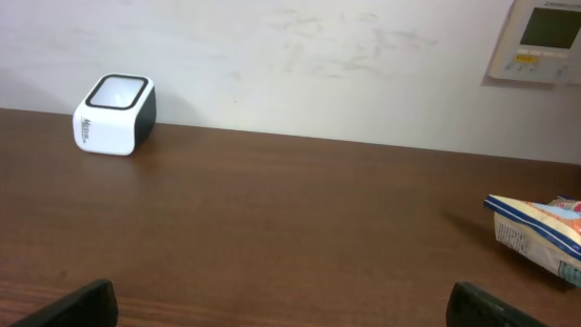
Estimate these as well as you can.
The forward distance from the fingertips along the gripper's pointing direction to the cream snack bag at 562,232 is 20 cm.
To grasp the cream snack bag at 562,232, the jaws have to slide right.
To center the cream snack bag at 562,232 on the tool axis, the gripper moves 27 cm to the right and 12 cm down.
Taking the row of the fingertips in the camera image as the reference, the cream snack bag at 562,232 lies above it.
